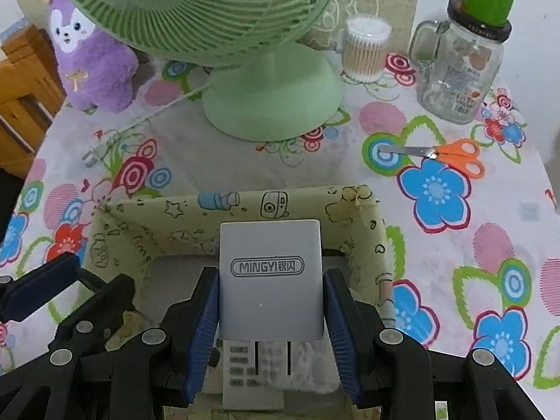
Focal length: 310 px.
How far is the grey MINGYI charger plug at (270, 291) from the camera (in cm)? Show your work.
True span ≈ 4.5 cm
Edges: (268, 221), (273, 342)
Span in the image = sqrt((273 - 268)^2 + (342 - 221)^2) = 121 px
Depth = focal length * true span / span in the image = 310 * 4.5 / 121 = 11.5 cm
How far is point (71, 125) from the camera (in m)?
0.400
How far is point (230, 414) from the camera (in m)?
0.178
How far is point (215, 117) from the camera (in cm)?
35.7
